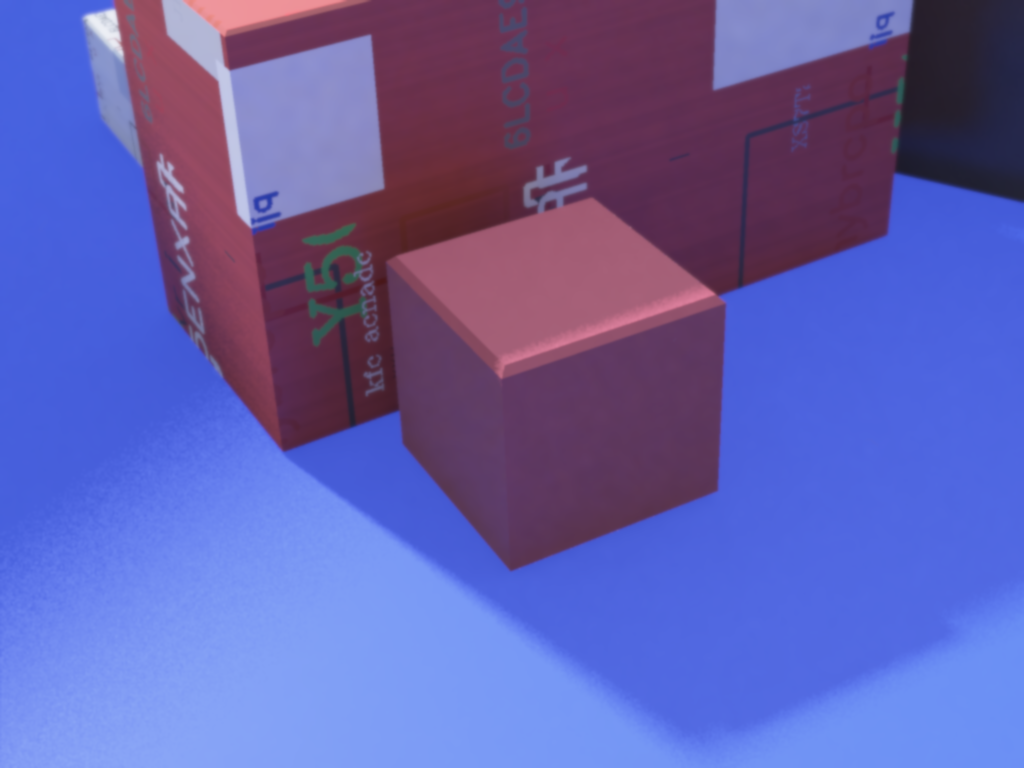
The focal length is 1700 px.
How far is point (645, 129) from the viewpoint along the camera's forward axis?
1.157 feet

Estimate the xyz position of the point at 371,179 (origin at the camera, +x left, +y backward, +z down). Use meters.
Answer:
(0.027, -0.324, -0.039)

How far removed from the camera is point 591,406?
0.300m

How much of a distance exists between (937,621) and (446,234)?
12.0 cm

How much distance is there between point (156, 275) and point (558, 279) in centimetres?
13.4

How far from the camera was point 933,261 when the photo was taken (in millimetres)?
399

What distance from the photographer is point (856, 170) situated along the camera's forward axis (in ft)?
1.284

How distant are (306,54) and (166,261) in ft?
0.296

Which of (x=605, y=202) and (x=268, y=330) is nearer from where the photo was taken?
(x=268, y=330)

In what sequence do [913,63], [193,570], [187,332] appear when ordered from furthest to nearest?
[913,63] > [187,332] > [193,570]

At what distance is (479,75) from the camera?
32.5 centimetres

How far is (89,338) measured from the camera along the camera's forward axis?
0.384 meters

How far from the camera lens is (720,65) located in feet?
1.164

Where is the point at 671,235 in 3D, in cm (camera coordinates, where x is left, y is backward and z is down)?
(-3.5, -37.1, -3.2)

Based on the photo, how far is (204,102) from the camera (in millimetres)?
316

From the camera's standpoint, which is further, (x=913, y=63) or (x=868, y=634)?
(x=913, y=63)

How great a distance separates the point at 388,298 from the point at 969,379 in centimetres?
12.4
